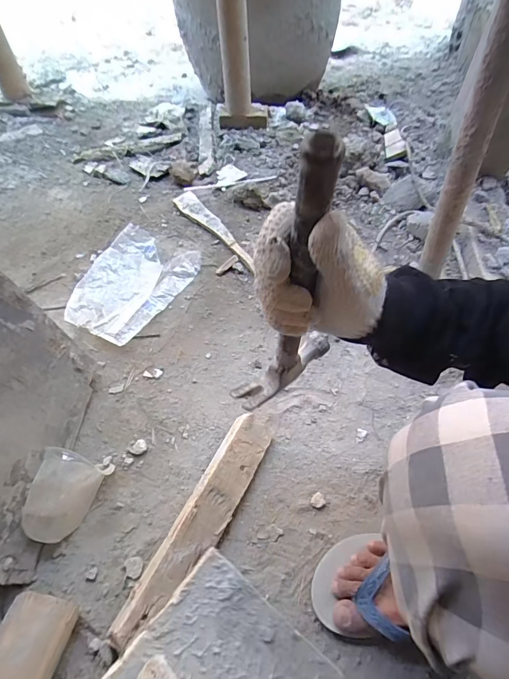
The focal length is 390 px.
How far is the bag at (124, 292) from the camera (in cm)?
73.5
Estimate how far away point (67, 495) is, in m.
0.458
